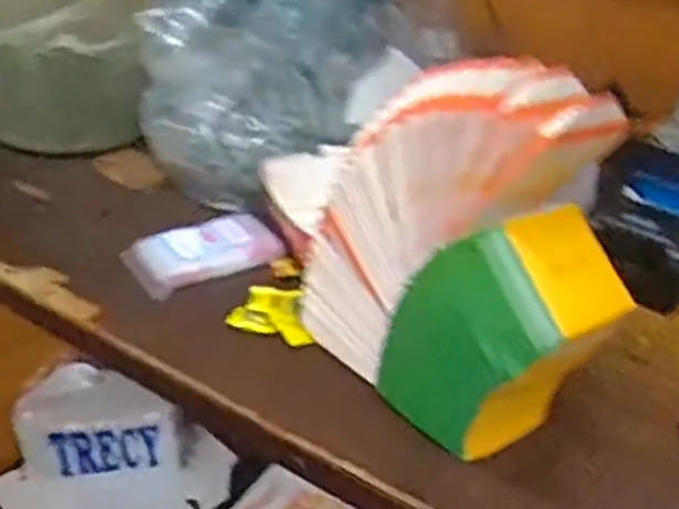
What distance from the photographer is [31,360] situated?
1.451 m

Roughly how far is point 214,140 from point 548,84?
0.481 metres

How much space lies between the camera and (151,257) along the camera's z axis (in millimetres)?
883

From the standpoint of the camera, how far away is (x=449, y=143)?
584mm

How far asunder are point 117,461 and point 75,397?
13.1 cm

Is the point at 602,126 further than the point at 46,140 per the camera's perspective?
No

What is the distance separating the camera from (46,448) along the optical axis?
1.450 m

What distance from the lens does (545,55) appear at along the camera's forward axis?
1429 millimetres

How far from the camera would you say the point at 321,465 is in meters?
0.667

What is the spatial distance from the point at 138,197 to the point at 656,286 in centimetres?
62.9

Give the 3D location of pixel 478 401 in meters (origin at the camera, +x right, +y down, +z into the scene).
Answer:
(0.101, 0.107, 0.600)

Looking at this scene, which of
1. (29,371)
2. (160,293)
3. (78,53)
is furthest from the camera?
(29,371)

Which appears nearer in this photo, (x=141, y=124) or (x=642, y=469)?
(x=642, y=469)

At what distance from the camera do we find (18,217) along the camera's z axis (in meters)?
1.149

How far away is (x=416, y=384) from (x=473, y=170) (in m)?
0.186

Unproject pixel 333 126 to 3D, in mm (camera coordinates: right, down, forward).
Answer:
(-6, -153, 1031)

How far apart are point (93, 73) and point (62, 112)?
61mm

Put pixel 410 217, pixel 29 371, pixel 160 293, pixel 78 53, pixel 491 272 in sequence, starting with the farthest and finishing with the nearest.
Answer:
pixel 29 371 > pixel 78 53 > pixel 160 293 > pixel 410 217 > pixel 491 272

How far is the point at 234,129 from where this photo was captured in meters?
0.998

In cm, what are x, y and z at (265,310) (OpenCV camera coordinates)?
(-7.0, 5.4, 81.2)

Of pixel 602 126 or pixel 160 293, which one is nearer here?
pixel 602 126

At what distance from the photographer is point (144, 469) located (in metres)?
1.466

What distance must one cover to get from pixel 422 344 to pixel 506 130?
179mm
